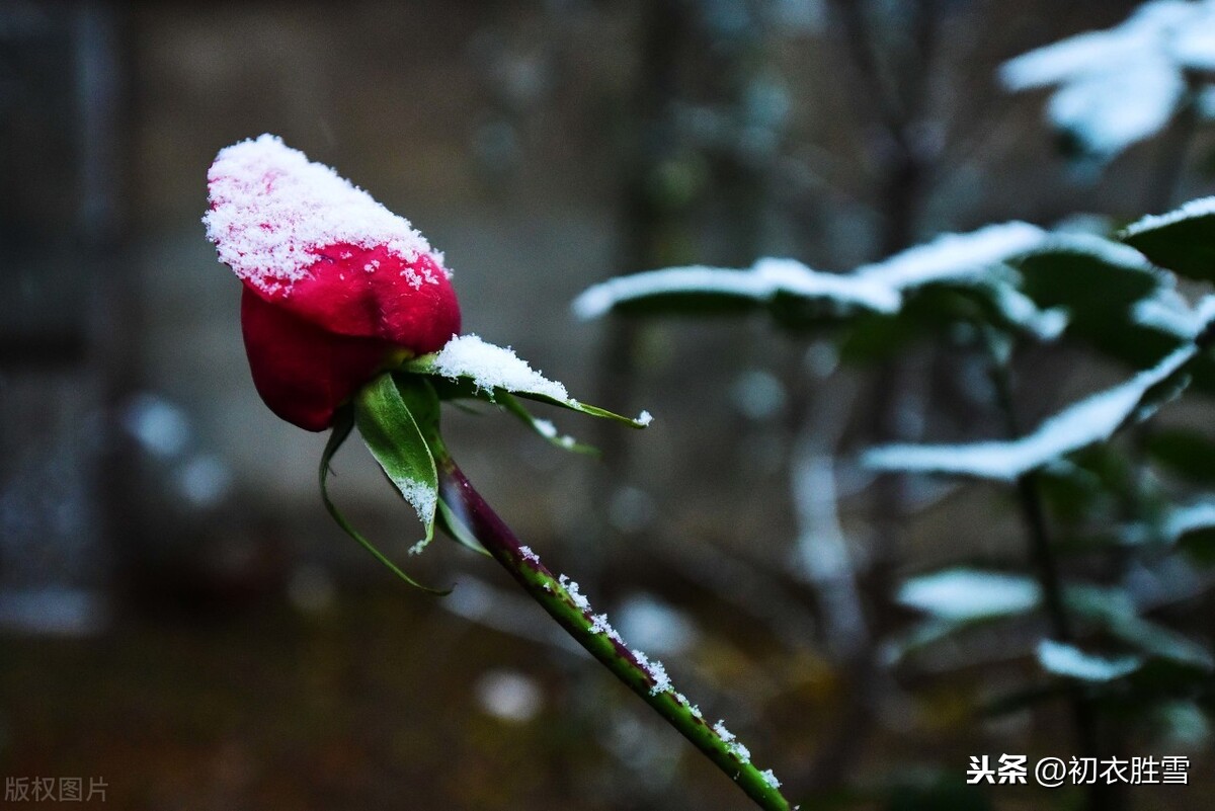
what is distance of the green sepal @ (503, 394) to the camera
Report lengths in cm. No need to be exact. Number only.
15
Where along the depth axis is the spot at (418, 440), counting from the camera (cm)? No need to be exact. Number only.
15
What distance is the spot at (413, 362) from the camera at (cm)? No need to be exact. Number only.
15
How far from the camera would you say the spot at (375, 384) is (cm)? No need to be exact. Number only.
15
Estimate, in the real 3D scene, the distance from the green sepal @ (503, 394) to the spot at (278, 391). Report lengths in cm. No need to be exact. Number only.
3
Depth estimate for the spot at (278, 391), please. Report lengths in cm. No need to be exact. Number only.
14
